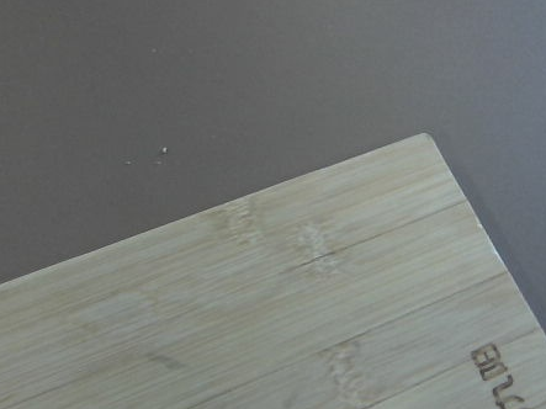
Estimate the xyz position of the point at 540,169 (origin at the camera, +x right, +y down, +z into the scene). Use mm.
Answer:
(118, -15, 244)

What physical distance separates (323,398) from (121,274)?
8.3 centimetres

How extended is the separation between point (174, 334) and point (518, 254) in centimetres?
13.9

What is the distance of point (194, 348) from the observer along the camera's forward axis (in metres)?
0.199

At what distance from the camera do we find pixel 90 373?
0.644 ft

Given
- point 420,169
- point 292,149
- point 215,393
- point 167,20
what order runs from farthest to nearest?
point 167,20, point 292,149, point 420,169, point 215,393

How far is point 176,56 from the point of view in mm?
265

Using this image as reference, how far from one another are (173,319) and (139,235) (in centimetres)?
3.4

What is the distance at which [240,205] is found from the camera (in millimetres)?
219

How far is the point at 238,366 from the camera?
0.196 meters

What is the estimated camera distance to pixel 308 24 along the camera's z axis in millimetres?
272

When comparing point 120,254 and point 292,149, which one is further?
point 292,149

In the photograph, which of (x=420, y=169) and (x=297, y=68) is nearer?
(x=420, y=169)

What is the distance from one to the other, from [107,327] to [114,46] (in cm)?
13.2

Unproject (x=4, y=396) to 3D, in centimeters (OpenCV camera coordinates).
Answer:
(-8.7, 6.2, 19.4)

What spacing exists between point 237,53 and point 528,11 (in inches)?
5.80

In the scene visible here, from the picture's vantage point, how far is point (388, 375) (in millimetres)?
195

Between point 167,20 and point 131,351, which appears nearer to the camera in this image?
point 131,351

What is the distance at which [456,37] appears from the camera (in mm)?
270

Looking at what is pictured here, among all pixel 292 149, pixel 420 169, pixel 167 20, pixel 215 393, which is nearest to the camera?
pixel 215 393

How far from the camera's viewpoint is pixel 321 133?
0.820ft

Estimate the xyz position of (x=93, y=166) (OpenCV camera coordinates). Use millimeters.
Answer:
(-74, -16, 244)

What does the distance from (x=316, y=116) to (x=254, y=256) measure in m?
0.077
